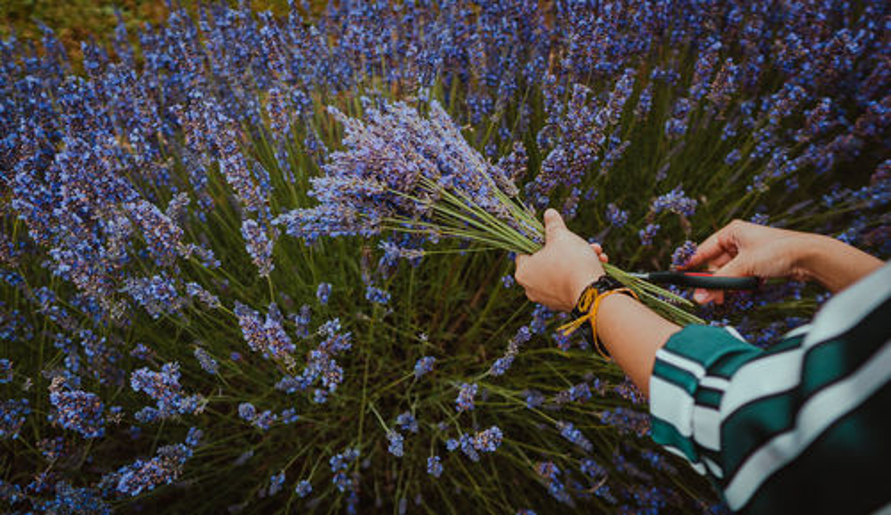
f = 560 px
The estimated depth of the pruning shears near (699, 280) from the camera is 56 centimetres.
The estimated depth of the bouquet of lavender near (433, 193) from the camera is 61 centimetres.
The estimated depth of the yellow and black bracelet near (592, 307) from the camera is 49 centimetres.
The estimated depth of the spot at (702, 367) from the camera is 38 centimetres.
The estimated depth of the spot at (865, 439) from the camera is 30 centimetres.
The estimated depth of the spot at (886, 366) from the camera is 30 centimetres.
